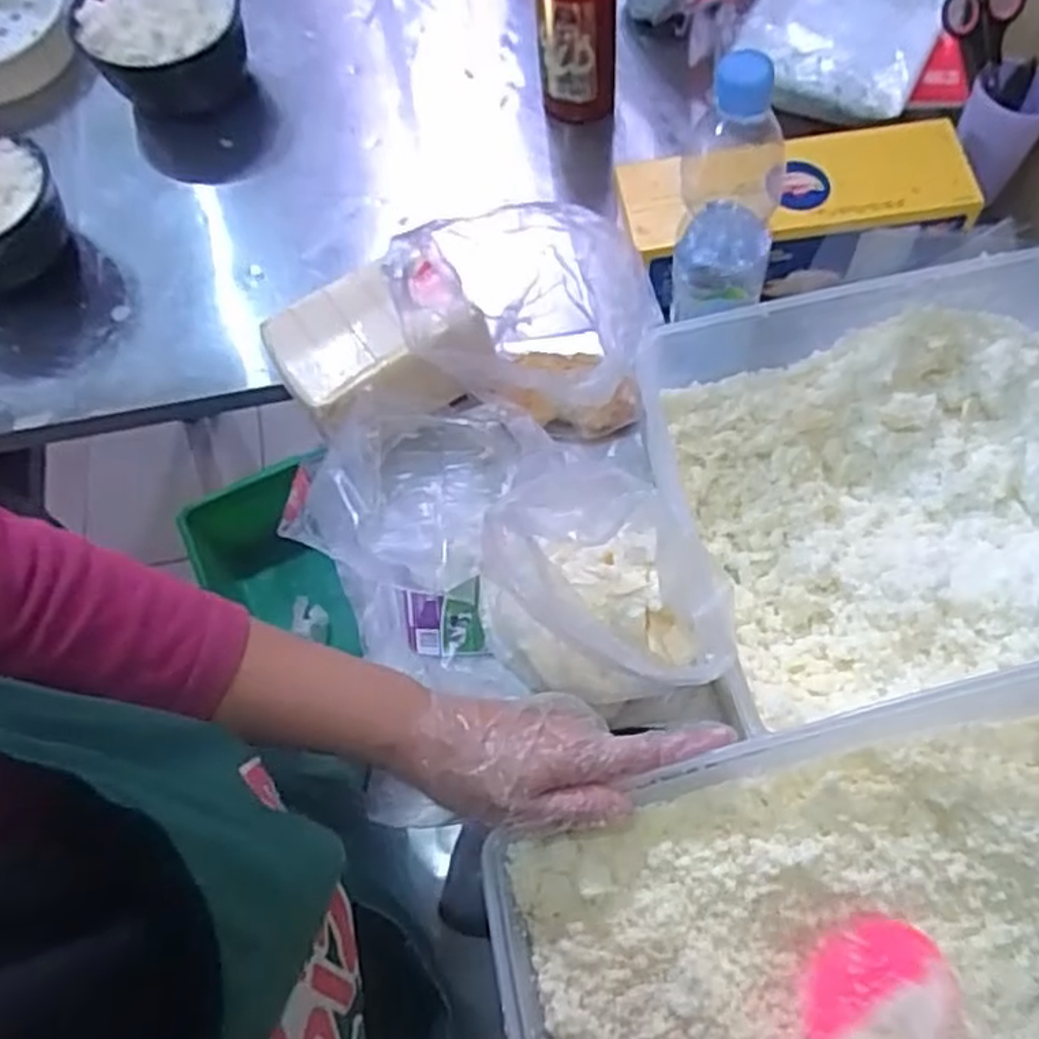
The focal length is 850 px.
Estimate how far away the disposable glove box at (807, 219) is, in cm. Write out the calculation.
Edge pixels: (629, 233), (976, 179)
Real span ~ 28.1 cm
Span in the image = sqrt((976 - 629)**2 + (233 - 179)**2) = 351 px
Distance = focal length * real span / span in the image = 850 * 28.1 / 351 = 68.0 cm
